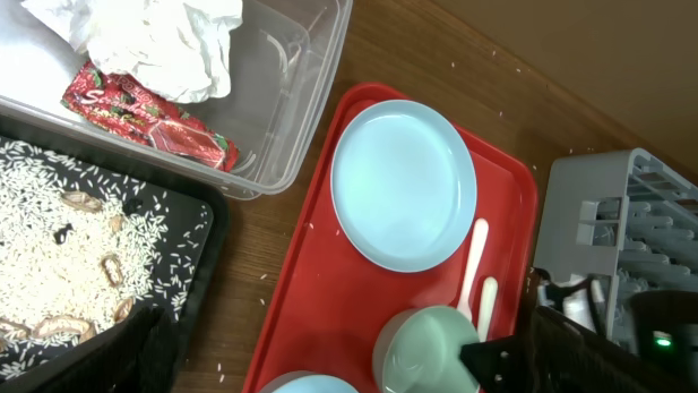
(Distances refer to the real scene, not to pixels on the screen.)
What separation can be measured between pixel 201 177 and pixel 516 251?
38.3 cm

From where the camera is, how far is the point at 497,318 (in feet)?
1.466

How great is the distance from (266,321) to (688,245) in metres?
0.606

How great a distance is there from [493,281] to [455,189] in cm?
12.2

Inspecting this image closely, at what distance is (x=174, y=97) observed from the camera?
298 mm

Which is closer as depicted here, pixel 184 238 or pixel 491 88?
pixel 184 238

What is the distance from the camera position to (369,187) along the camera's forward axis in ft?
1.283

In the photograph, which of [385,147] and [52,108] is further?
[385,147]

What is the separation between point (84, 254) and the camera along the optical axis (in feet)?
0.941

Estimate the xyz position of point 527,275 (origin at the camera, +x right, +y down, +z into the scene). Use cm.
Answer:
(23.4, 10.4, 47.7)

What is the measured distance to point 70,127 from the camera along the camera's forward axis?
0.239 meters

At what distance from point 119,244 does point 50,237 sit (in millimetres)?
46

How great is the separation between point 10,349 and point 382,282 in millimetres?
307

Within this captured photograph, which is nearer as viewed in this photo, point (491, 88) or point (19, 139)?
point (19, 139)

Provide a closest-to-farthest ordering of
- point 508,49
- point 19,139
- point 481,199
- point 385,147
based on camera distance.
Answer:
point 19,139, point 385,147, point 481,199, point 508,49

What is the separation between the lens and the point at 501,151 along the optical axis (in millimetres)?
478

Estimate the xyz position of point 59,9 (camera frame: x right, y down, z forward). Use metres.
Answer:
(-0.219, -0.141, 0.277)

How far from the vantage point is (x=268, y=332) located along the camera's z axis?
0.337m

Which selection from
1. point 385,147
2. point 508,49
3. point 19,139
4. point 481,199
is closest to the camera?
point 19,139

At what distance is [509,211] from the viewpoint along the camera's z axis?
47.2 cm

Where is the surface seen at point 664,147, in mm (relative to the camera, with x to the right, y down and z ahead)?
(551, -85, 629)

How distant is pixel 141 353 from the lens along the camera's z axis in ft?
0.266

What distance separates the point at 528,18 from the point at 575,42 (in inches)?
2.88
